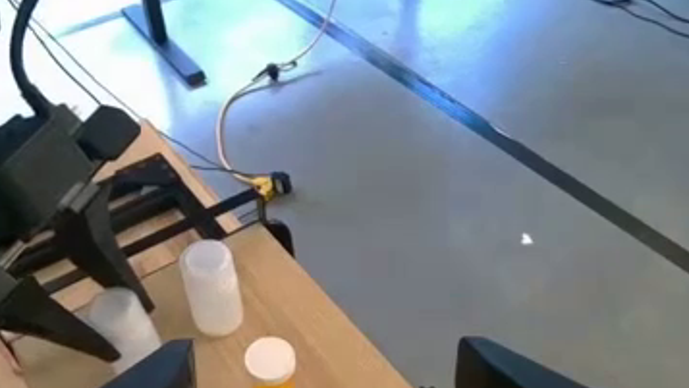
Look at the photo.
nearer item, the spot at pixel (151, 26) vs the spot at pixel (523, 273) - the spot at pixel (523, 273)
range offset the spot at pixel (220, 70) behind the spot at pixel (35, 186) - 2.25 meters
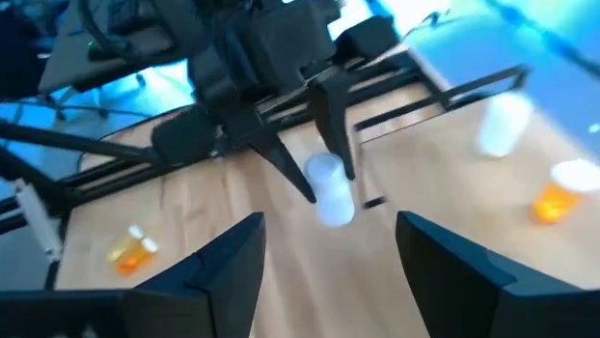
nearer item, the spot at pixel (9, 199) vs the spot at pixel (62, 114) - the spot at pixel (9, 199)
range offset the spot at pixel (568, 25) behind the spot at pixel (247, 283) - 1.73 meters
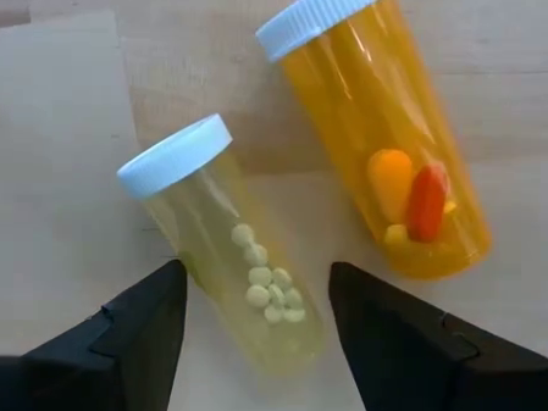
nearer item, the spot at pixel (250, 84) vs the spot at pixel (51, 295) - the spot at pixel (250, 84)
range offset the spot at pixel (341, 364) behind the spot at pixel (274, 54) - 0.05 meters
